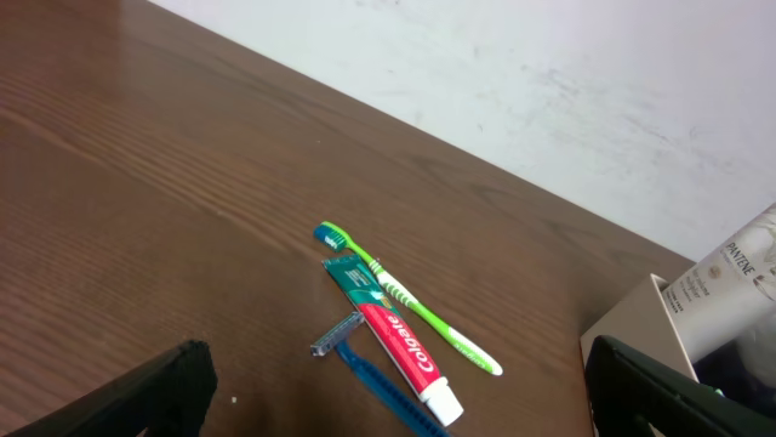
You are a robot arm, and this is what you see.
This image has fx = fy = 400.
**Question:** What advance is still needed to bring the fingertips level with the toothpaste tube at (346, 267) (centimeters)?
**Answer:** 18.9

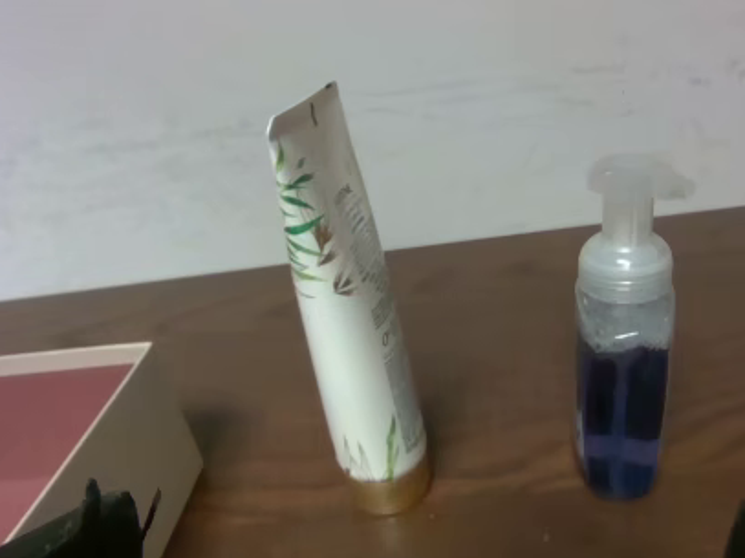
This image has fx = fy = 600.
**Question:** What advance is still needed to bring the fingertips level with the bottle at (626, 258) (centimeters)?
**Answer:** 17.5

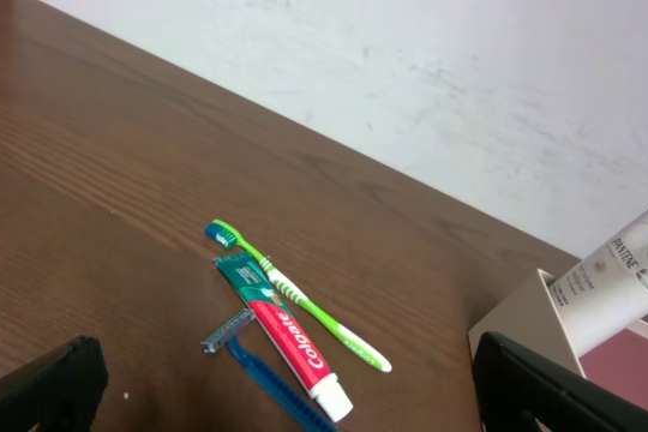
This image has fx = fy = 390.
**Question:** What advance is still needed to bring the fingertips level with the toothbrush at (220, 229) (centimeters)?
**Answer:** 22.3

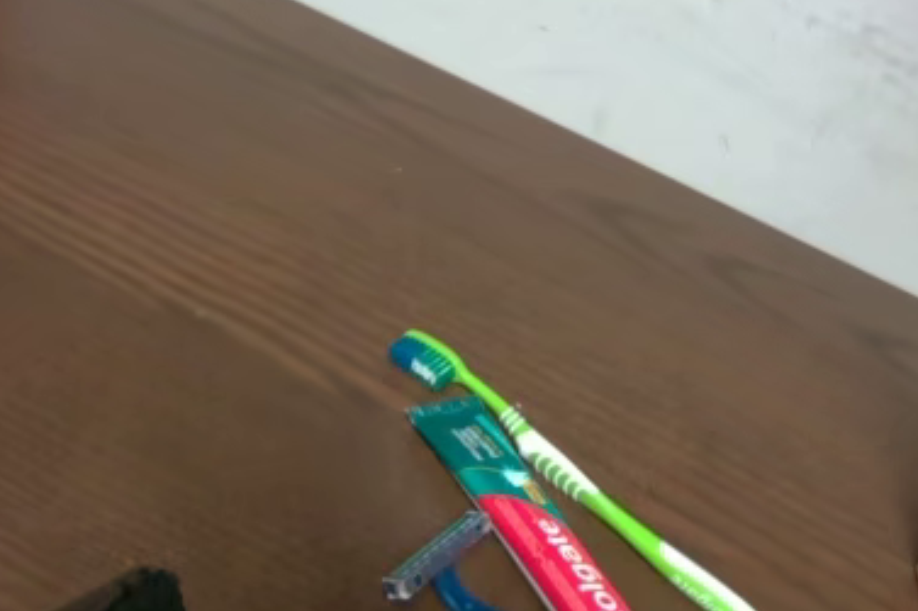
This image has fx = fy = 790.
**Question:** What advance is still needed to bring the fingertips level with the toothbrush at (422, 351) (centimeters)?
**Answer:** 22.3

